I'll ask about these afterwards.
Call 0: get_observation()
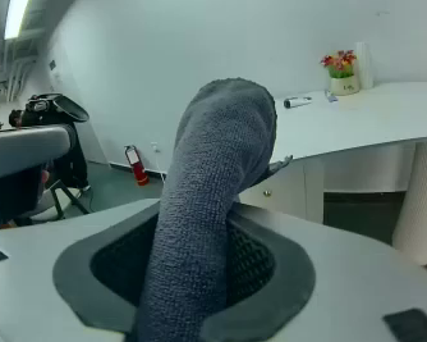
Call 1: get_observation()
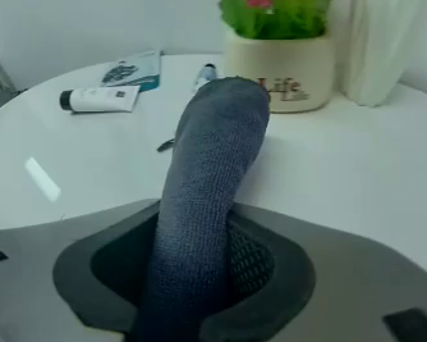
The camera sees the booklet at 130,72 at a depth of 28.3 cm.
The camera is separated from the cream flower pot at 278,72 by 15.8 cm.
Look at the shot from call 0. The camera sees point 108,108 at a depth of 195.3 cm.
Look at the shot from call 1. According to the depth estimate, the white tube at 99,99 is 22.6 cm from the camera.
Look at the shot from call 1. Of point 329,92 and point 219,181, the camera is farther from point 329,92.
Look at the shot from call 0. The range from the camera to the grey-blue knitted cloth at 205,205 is 8.1 cm.
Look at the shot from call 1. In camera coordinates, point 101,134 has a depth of 21.4 cm.
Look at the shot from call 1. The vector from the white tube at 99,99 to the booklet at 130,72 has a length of 9.4 cm.
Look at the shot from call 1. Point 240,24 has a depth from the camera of 14.7 cm.
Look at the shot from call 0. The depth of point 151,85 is 142.4 cm.
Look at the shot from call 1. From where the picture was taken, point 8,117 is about 27.8 cm away.
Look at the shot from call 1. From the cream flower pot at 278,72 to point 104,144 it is 20.3 cm.
